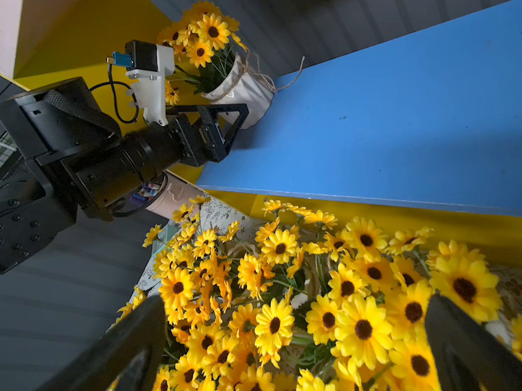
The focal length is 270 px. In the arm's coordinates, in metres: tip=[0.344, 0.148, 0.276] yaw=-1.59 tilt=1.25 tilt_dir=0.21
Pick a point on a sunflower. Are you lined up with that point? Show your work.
Sunflower: at (464, 280)
Spot straight below the gripper: (416, 359)
Gap right in the picture ≈ 0.045 m
Gap up in the picture ≈ 0.032 m
Picture right, in the arm's axes = (cos(yaw), sin(yaw)) = (cos(-1.59), sin(-1.59)) = (-0.019, -1.000)
Picture up, in the arm's axes = (-sin(yaw), cos(yaw)) = (1.000, -0.019)
Move = gap right * picture right + gap up * picture up = 0.045 * (-0.019, -1.000) + 0.032 * (1.000, -0.019) = (0.031, -0.046) m
Goal = tip + move = (0.344, 0.148) + (0.031, -0.046) = (0.375, 0.102) m
Length of the move = sqrt(0.031^2 + (-0.046)^2) = 0.055 m
Lined up (within 0.02 m)? 0.055 >= 0.02, so no
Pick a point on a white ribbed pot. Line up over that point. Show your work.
White ribbed pot: at (246, 91)
Spot straight below the gripper: (416, 359)
Gap right in the picture ≈ -0.140 m
Gap up in the picture ≈ 0.300 m
Picture right, in the arm's axes = (cos(yaw), sin(yaw)) = (cos(-1.59), sin(-1.59)) = (-0.019, -1.000)
Picture up, in the arm's axes = (-sin(yaw), cos(yaw)) = (1.000, -0.019)
Move = gap right * picture right + gap up * picture up = -0.140 * (-0.019, -1.000) + 0.300 * (1.000, -0.019) = (0.303, 0.134) m
Goal = tip + move = (0.344, 0.148) + (0.303, 0.134) = (0.647, 0.282) m
Length of the move = sqrt(0.303^2 + 0.134^2) = 0.331 m
Lined up already (within 0.02 m)? 0.331 >= 0.02, so no
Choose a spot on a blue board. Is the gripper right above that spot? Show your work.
Blue board: at (483, 114)
Spot straight below the gripper: (416, 359)
Gap right in the picture ≈ 0.100 m
Gap up in the picture ≈ 0.147 m
Picture right, in the arm's axes = (cos(yaw), sin(yaw)) = (cos(-1.59), sin(-1.59)) = (-0.019, -1.000)
Picture up, in the arm's axes = (-sin(yaw), cos(yaw)) = (1.000, -0.019)
Move = gap right * picture right + gap up * picture up = 0.100 * (-0.019, -1.000) + 0.147 * (1.000, -0.019) = (0.145, -0.103) m
Goal = tip + move = (0.344, 0.148) + (0.145, -0.103) = (0.489, 0.045) m
Length of the move = sqrt(0.145^2 + (-0.103)^2) = 0.178 m
Lined up (within 0.02 m)? 0.178 >= 0.02, so no
